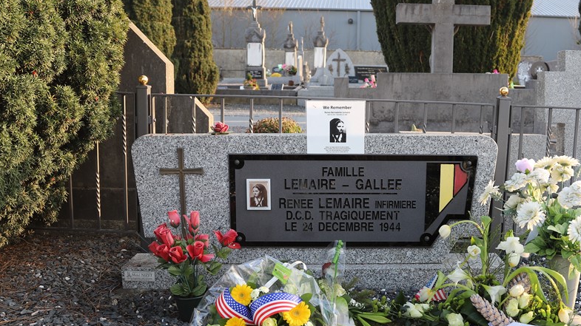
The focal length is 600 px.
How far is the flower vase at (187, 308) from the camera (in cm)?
314.5
